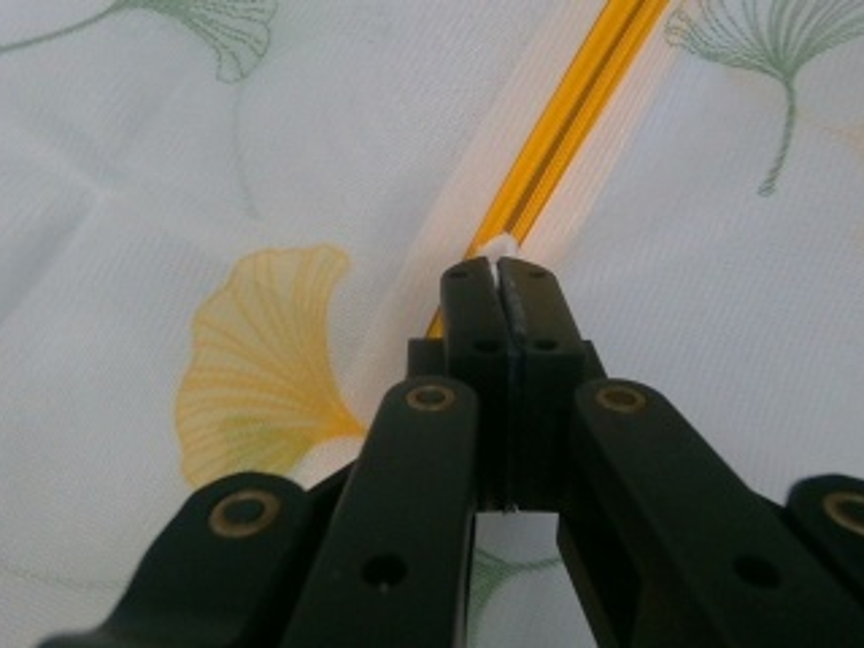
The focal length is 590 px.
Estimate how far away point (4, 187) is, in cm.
11.2
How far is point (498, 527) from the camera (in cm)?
10.8
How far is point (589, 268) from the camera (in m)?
0.120
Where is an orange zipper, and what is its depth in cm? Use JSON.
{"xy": [571, 122], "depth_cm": 12.5}
